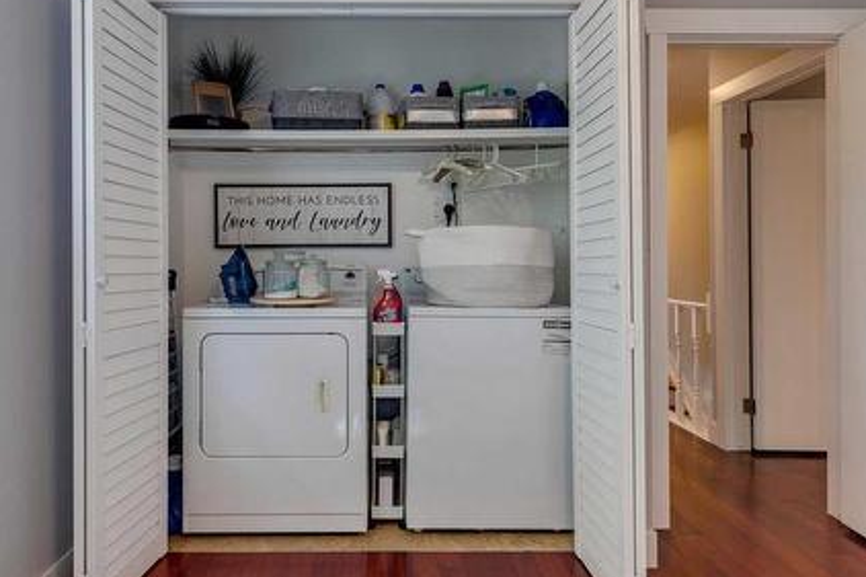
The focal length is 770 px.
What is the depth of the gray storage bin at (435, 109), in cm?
305.7
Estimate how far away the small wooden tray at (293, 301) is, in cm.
295.1
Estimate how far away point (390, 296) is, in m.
3.03
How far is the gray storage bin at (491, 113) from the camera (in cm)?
303.1
